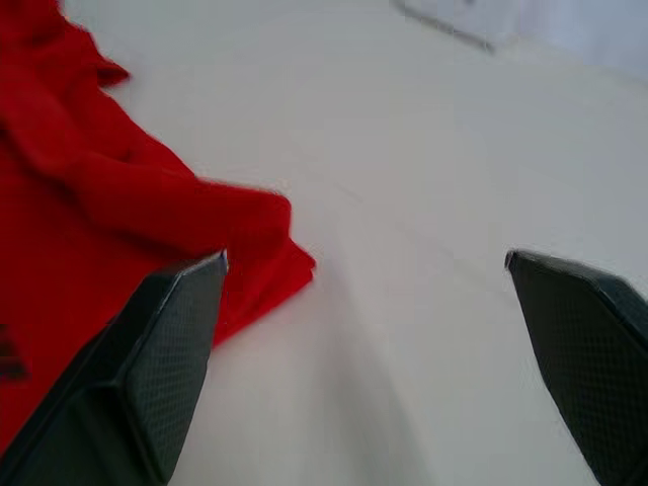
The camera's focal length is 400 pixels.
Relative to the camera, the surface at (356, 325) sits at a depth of 16.2 centimeters.
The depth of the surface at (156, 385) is 6.2 centimeters.
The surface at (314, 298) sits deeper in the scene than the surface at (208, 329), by 8.0 centimeters.
